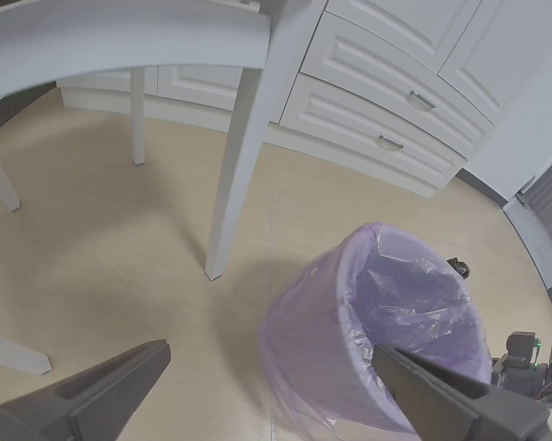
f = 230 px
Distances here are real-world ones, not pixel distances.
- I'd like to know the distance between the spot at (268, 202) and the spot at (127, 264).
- 36.1 centimeters
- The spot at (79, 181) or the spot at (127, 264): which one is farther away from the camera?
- the spot at (79, 181)
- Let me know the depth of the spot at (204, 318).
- 34.5 centimeters
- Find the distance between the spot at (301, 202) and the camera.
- 62.9 centimeters
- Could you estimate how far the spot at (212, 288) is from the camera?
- 38.6 centimeters
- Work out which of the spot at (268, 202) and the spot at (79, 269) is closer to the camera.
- the spot at (79, 269)
